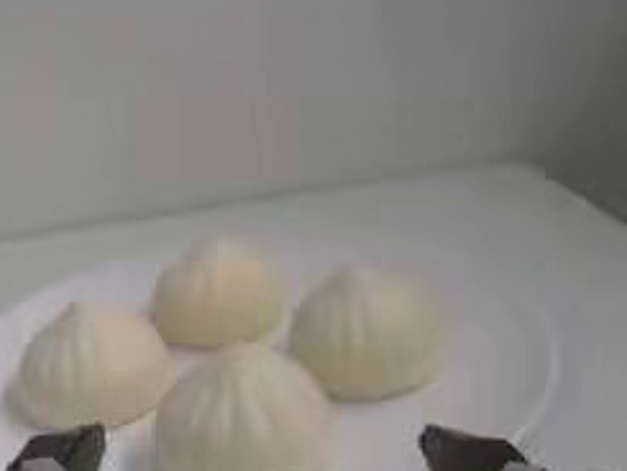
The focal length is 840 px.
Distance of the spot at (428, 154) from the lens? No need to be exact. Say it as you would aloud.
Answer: Seventy-six centimetres
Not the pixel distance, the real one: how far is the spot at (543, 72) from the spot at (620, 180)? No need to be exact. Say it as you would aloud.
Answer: Fourteen centimetres
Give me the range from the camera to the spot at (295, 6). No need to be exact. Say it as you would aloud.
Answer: Sixty-nine centimetres
